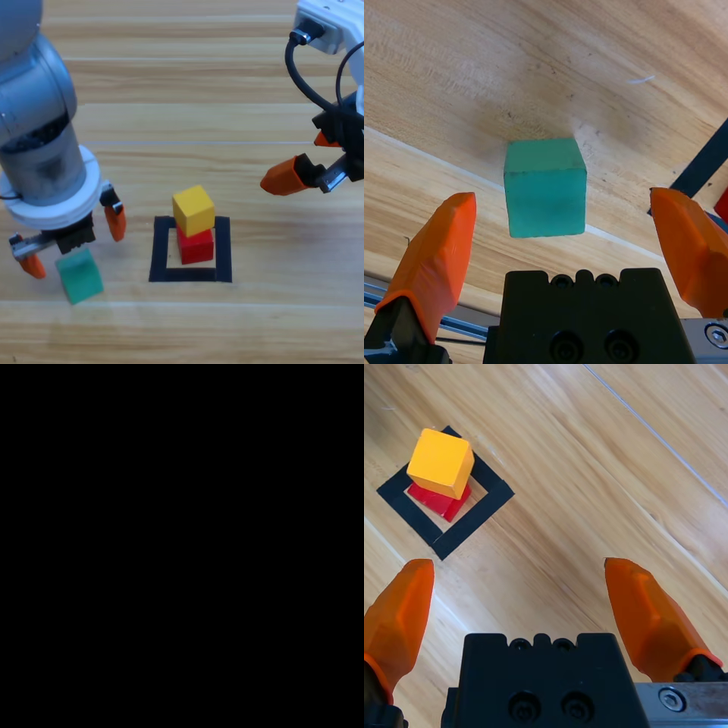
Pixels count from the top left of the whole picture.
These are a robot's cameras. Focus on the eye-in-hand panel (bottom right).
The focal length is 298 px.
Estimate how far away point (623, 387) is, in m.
0.319
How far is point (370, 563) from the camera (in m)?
0.304
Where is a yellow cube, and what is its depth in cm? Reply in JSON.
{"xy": [440, 458], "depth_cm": 22.9}
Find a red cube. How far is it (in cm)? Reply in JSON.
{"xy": [435, 501], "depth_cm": 26.8}
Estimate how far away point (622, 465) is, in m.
0.313
